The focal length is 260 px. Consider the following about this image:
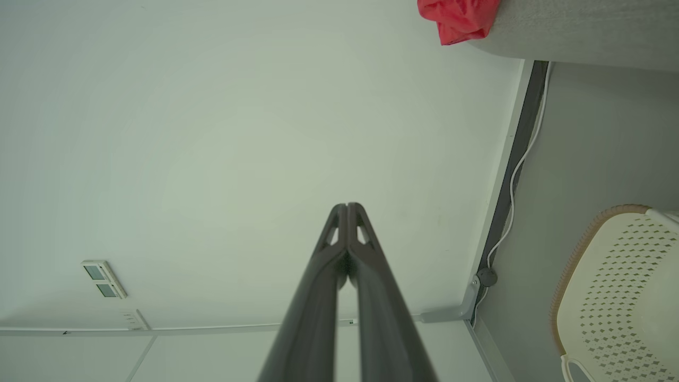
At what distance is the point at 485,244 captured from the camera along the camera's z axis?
0.77m

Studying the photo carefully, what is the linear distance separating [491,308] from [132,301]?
3.720ft

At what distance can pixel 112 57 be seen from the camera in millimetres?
487

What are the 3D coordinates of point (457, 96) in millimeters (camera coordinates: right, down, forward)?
(256, -201, 571)

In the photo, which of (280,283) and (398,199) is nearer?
(398,199)

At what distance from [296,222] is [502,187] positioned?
54.7 centimetres

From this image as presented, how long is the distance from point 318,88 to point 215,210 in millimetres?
402

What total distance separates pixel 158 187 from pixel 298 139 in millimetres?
366

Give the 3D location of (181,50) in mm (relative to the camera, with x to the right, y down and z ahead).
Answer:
(-303, -265, 491)

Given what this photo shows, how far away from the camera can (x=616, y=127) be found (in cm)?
40.2

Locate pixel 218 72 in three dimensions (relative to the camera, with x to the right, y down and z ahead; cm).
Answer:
(-24.2, -23.1, 51.6)

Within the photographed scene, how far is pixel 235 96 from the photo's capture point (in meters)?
0.54

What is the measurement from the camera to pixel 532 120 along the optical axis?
57.9cm

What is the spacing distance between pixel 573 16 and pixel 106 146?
0.79 metres

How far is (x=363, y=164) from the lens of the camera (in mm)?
641

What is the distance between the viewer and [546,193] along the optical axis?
22.26 inches

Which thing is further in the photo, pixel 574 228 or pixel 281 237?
pixel 281 237

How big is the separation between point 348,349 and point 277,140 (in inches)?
25.74

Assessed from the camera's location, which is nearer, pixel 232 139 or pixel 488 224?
pixel 232 139

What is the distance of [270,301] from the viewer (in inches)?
33.30

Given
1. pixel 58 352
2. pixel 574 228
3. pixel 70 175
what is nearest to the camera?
pixel 574 228

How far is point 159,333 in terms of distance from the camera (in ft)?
2.82

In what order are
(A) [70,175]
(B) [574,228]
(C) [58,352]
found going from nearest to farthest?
1. (B) [574,228]
2. (A) [70,175]
3. (C) [58,352]
